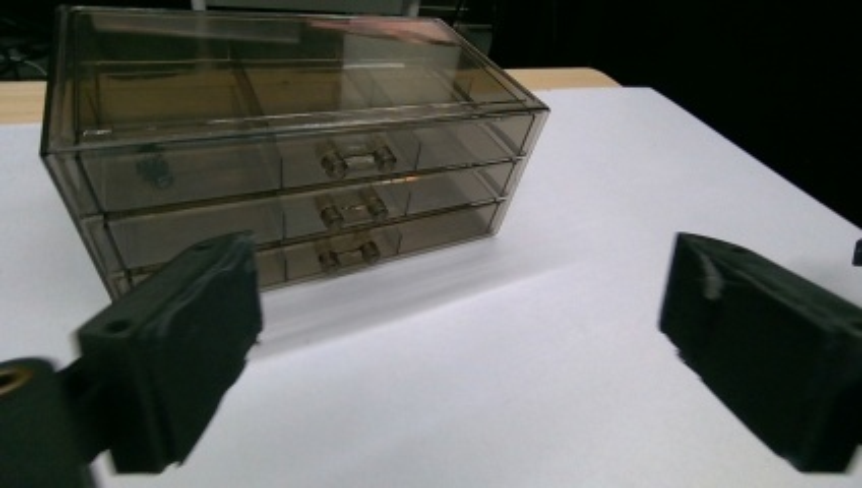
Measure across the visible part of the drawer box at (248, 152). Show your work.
True size ≈ 23.1 cm
Edge pixels: (41, 152), (531, 152)
Apparent size = 531 − 41 = 490 px
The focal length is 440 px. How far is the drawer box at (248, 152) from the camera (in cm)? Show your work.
Depth = focal length × true size / apparent size = 440 × 23.1 / 490 = 20.7 cm
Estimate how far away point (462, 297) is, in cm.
27.0
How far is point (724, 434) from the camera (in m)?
0.245
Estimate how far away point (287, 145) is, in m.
0.193
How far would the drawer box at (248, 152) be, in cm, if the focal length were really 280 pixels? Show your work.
Depth = focal length × true size / apparent size = 280 × 23.1 / 490 = 13.2 cm
